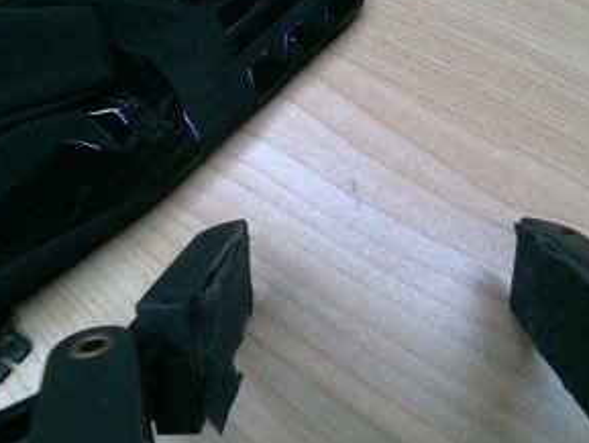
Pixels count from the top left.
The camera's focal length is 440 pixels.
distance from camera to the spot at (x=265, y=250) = 12 cm
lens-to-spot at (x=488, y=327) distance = 10 cm
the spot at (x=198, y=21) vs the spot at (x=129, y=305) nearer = the spot at (x=129, y=305)
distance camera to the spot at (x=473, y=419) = 9 cm
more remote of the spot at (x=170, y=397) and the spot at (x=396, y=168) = the spot at (x=396, y=168)
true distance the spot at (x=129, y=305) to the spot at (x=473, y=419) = 8 cm
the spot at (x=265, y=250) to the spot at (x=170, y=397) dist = 5 cm
